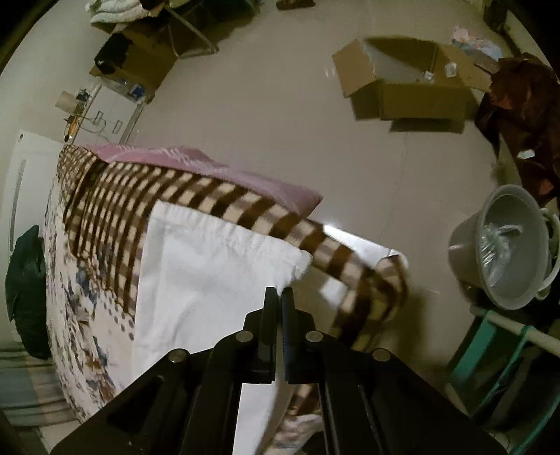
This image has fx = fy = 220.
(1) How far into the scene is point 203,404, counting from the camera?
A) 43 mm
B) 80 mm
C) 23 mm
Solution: A) 43 mm
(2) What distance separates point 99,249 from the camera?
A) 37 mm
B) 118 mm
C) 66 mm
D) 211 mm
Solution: D) 211 mm
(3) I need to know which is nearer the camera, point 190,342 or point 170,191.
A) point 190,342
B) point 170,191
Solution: A) point 190,342
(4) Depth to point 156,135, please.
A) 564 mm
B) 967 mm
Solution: B) 967 mm
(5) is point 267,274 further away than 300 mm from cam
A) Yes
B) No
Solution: B) No
